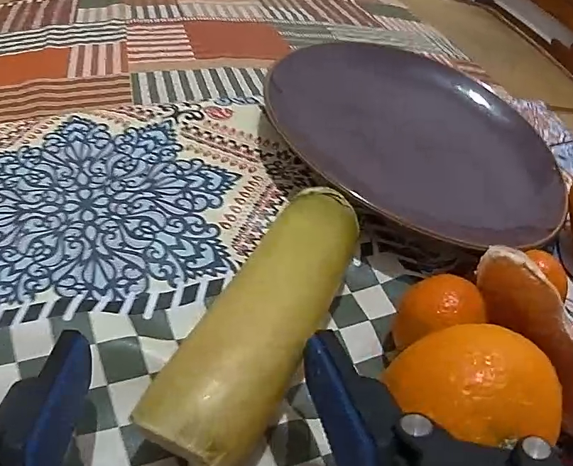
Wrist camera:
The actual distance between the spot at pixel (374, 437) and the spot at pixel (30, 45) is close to 81.1 centimetres.
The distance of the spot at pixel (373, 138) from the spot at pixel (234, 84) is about 43.4 centimetres.
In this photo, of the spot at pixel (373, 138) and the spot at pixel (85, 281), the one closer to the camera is the spot at pixel (85, 281).
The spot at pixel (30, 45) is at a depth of 62.7 centimetres.
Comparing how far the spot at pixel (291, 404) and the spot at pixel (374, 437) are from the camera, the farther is the spot at pixel (291, 404).
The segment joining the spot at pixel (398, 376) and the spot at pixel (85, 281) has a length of 12.0 centimetres.
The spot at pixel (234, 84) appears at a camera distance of 62.4 centimetres.
